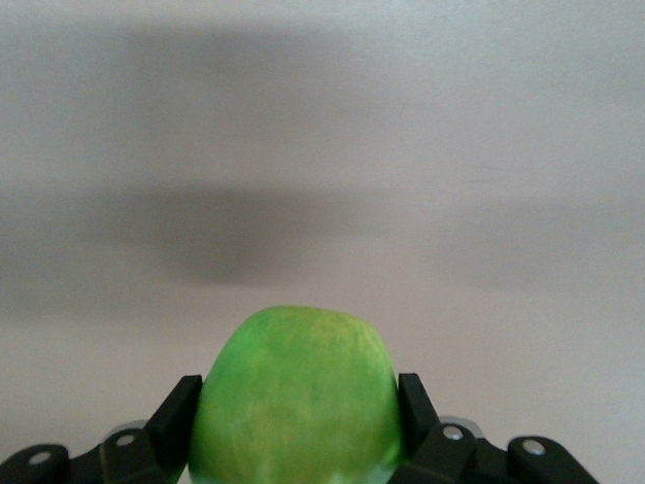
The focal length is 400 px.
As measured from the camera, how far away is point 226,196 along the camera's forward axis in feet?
0.99

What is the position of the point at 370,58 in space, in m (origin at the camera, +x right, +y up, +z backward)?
(0.031, 0.118, -0.254)

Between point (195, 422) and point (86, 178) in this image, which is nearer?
point (195, 422)

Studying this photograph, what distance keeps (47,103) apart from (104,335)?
0.685 ft

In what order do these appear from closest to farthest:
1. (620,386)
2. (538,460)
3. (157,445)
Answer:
(538,460), (157,445), (620,386)

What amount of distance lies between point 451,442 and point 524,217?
251 mm

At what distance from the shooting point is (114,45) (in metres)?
0.25

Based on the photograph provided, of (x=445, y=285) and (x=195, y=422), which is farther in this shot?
(x=445, y=285)

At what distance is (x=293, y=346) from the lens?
133 millimetres

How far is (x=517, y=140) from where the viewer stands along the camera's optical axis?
0.28 metres

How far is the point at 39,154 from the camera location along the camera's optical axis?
0.941 ft

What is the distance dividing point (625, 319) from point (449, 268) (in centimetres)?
18.2

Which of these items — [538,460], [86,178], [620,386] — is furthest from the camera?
[620,386]

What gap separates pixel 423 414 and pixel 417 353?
0.27m

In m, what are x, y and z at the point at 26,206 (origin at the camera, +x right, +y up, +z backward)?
(-0.229, 0.027, -0.307)

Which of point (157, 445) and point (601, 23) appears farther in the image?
point (601, 23)

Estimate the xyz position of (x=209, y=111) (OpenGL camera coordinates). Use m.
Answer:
(-0.077, 0.089, -0.272)

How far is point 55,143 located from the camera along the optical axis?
0.929 feet

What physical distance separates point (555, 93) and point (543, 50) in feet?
0.10

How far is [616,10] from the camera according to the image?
240 mm

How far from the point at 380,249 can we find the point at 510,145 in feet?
0.40

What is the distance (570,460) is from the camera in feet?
0.31

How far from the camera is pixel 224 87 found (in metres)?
0.26
